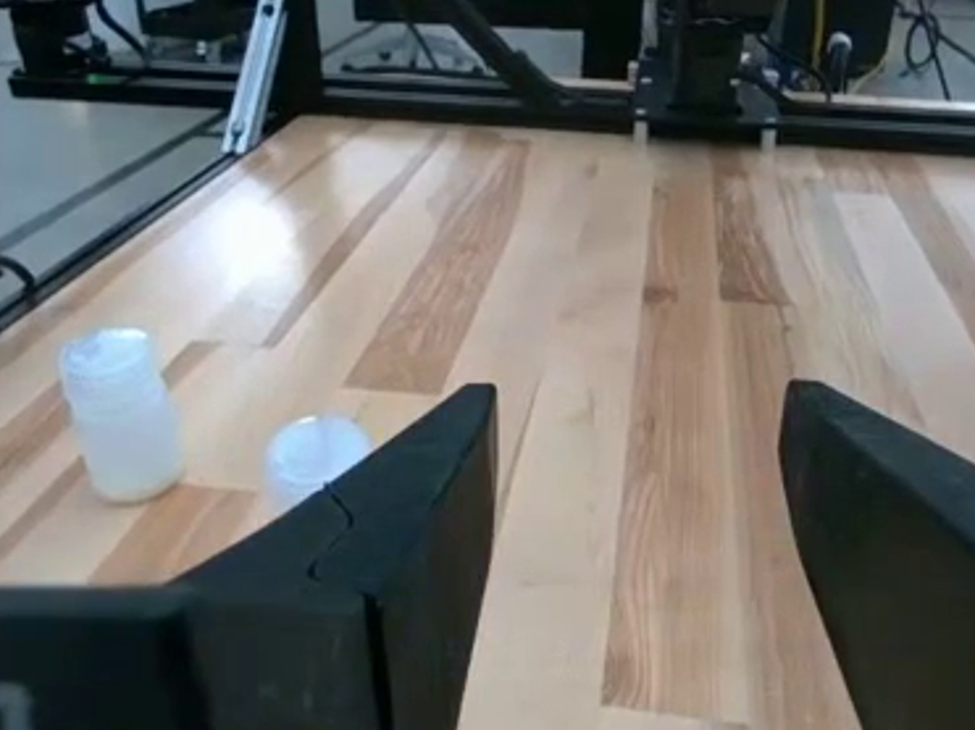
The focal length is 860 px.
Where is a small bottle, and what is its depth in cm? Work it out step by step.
Location: (111, 371)
Edges: (97, 335), (148, 497)
Apparent size = √((148 - 97)² + (497 - 335)²) = 170 px
True size ≈ 6.5 cm
Depth = focal length × true size / apparent size = 860 × 6.5 / 170 = 32.9 cm
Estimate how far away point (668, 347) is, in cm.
43.7
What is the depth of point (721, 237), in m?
0.561
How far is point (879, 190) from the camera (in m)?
0.652
